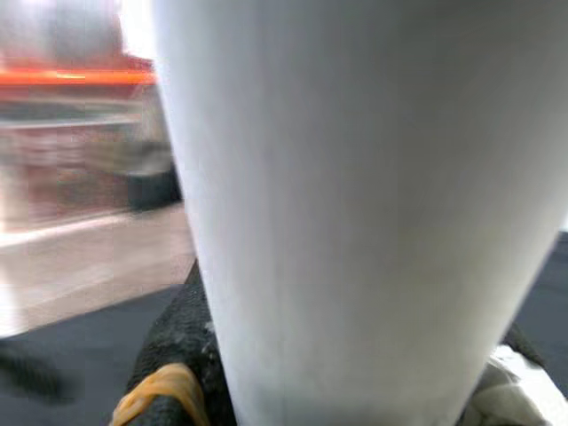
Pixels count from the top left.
[INFO] measured distance the broad white cylinder seen at (x=355, y=204) to the point at (x=419, y=153) (centimetres): 1
[INFO] sensor-to-broad white cylinder seen at (x=355, y=204) distance (centimetres): 4
[INFO] the point at (x=436, y=362)–the point at (x=529, y=67) distance (centimetres): 4
[INFO] camera depth of the point at (x=268, y=20) (centimetres): 4
[INFO] the point at (x=419, y=153) camera range (centimetres): 4
[INFO] distant one of the point at (x=529, y=67), the point at (x=220, y=374): point at (x=220, y=374)
